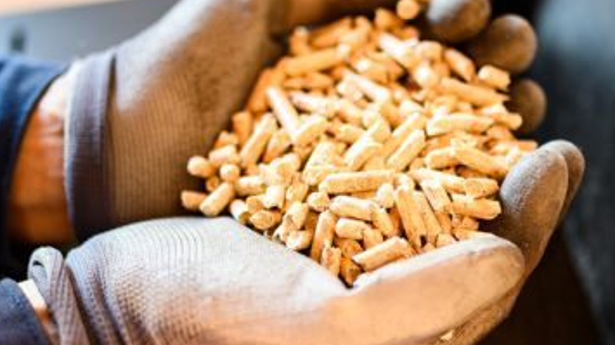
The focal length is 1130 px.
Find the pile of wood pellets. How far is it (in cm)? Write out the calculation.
Pixel: (366, 144)
Endpoints: (182, 196), (504, 103)
Span in pixels = sqrt((504 - 182)^2 + (196 - 103)^2) = 335 px
Physical span: about 15.0 cm
Depth = focal length * physical span / span in pixels = 1130 * 15.0 / 335 = 50.6 cm
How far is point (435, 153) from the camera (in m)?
0.489
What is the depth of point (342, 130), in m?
0.507
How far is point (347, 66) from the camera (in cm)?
54.9
